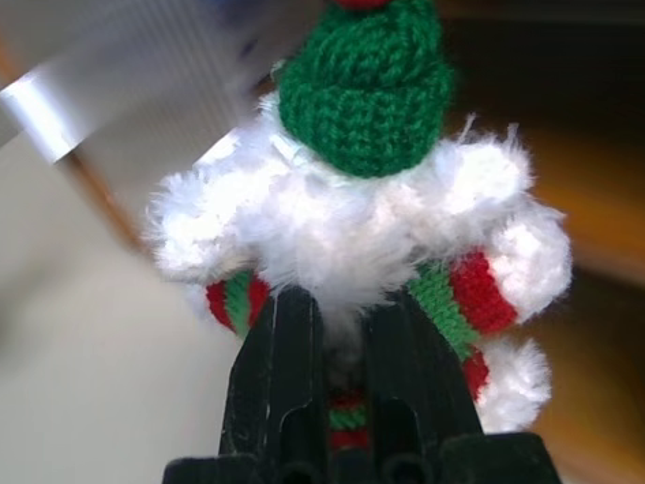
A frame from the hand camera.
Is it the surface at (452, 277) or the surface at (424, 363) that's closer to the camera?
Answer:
The surface at (424, 363)
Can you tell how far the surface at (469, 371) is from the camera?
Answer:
13 cm
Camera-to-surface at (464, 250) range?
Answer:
10 cm
